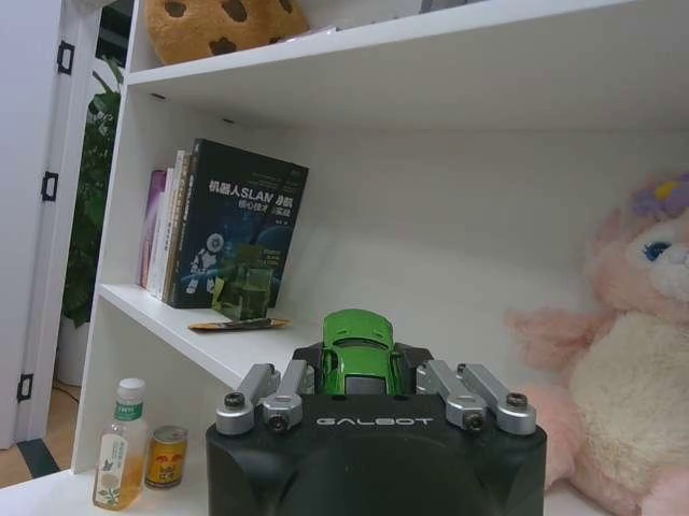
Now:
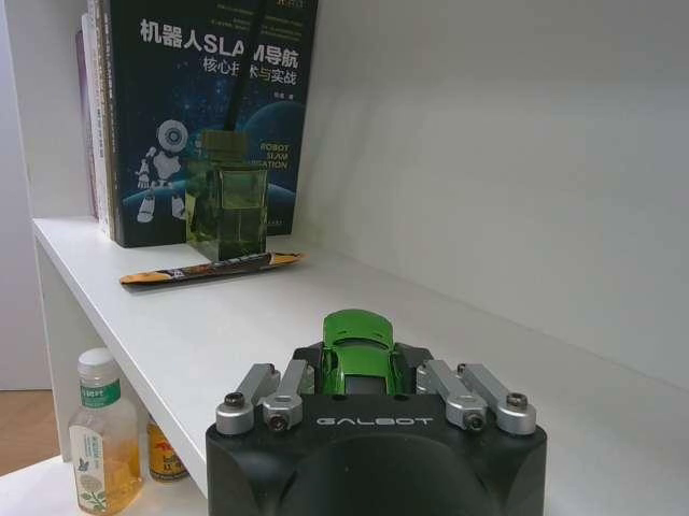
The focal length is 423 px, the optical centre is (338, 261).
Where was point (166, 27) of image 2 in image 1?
[222, 184]
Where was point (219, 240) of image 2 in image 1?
[240, 308]
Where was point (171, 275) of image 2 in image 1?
[219, 326]
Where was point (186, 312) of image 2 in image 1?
[231, 345]
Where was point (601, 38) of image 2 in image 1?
[442, 229]
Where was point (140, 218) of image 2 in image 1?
[188, 290]
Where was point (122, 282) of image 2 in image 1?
[189, 327]
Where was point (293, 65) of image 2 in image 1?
[289, 205]
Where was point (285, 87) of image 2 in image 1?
[283, 217]
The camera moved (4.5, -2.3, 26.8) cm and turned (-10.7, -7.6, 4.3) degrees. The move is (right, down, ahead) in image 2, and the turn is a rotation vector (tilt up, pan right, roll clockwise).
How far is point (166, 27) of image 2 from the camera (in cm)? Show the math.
In image 1: (222, 184)
Lens distortion: small
Corrected for the turn = (222, 184) rotated by (10.7, 7.6, -4.3) degrees = (268, 109)
Parallax in x = 268 - 166 = 102 px
Pixels from centre = 268 - 338 = -70 px
Depth = (focal length * move right - pixels from centre * move ahead) / parallax = (423 * 4.5 - (-70) * 26.8) / 102 = (1903.5 - (-1876)) / 102 = 3779.5 / 102 = 37.1 cm
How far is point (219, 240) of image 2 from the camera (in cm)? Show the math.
In image 1: (240, 308)
Lens distortion: small
Corrected for the turn = (240, 308) rotated by (10.7, 7.6, -4.3) degrees = (299, 234)
Parallax in x = 299 - 219 = 80 px
Pixels from centre = 299 - 338 = -39 px
Depth = (focal length * move right - pixels from centre * move ahead) / parallax = (423 * 4.5 - (-39) * 26.8) / 80 = (1903.5 - (-1045.2)) / 80 = 2948.7 / 80 = 36.9 cm
